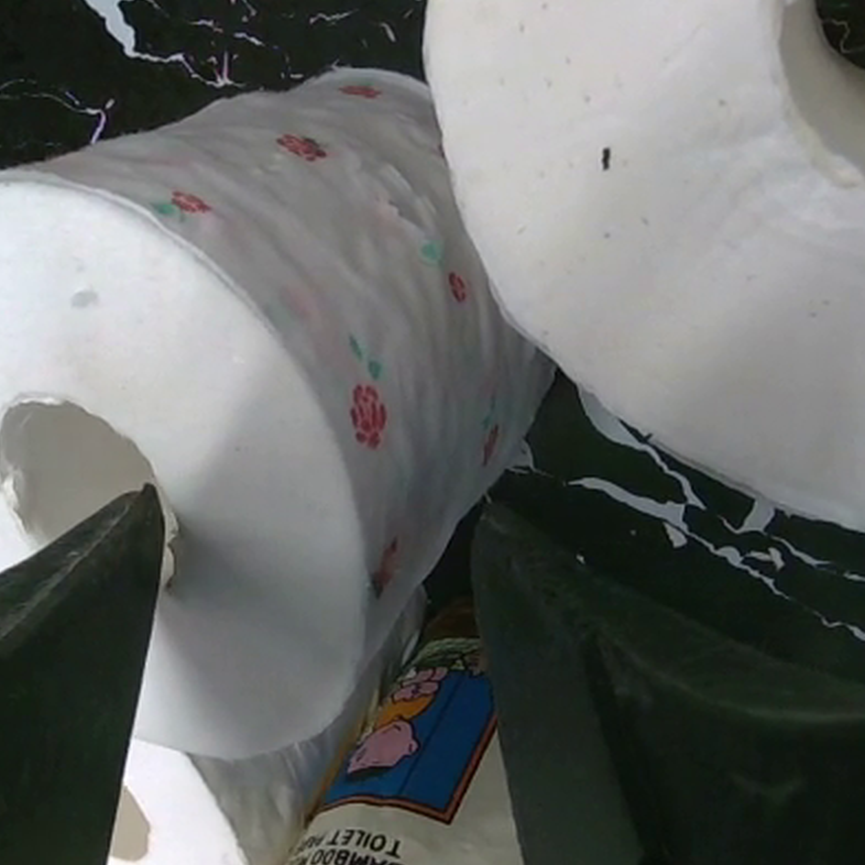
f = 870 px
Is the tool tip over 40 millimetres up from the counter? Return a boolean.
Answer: True
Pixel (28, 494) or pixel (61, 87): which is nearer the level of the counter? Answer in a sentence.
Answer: It's pixel (61, 87).
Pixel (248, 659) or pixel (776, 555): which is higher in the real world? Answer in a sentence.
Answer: Pixel (248, 659) is higher.
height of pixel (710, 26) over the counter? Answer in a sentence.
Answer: Its height is 101 millimetres.
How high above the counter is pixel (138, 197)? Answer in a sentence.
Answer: Its height is 108 millimetres.
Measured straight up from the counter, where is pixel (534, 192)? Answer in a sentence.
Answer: Its height is 100 millimetres.
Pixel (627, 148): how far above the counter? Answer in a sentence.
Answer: It's 100 millimetres up.
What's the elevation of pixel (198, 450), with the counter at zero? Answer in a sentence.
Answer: Its height is 113 millimetres.
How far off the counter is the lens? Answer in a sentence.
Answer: It's 198 millimetres up.
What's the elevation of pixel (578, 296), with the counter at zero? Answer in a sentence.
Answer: It's 100 millimetres up.
